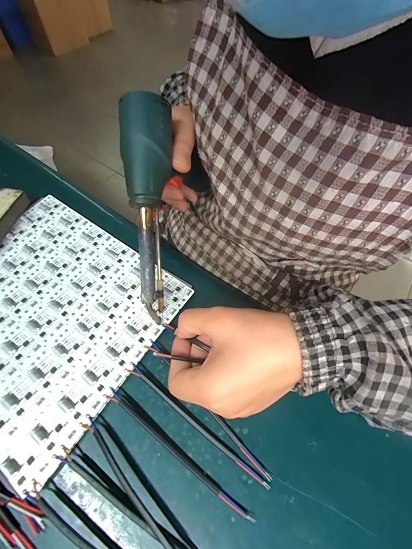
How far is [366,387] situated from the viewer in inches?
6.17

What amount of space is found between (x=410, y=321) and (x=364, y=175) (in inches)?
4.25

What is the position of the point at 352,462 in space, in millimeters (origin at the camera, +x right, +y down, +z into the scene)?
(118, 152, 197)

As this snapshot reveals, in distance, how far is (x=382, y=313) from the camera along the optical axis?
17.7 centimetres

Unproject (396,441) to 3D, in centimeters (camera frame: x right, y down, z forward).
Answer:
(15.8, 13.8, 20.2)

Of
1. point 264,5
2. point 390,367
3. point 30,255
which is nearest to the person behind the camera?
point 390,367

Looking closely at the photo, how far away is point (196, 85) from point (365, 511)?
0.360m

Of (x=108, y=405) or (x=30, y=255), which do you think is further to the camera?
(x=30, y=255)

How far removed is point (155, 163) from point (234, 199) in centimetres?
7.4

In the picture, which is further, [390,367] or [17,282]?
[17,282]

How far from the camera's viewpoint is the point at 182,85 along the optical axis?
0.923ft

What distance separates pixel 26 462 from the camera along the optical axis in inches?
7.33

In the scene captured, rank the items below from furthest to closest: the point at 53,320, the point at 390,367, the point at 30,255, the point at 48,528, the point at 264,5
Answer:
1. the point at 264,5
2. the point at 30,255
3. the point at 53,320
4. the point at 48,528
5. the point at 390,367

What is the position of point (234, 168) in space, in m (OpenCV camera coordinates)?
(0.024, -0.088, 0.204)

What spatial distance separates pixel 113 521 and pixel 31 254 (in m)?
0.261

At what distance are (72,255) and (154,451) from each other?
214 millimetres

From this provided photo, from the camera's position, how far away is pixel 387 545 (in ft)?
0.563

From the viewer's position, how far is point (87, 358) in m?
0.226

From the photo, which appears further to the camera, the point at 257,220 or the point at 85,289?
the point at 85,289

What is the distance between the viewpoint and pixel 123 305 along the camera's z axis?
25.1 centimetres

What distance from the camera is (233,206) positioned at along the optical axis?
22.4cm

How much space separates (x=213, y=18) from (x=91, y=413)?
324 millimetres

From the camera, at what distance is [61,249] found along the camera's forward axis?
0.283m
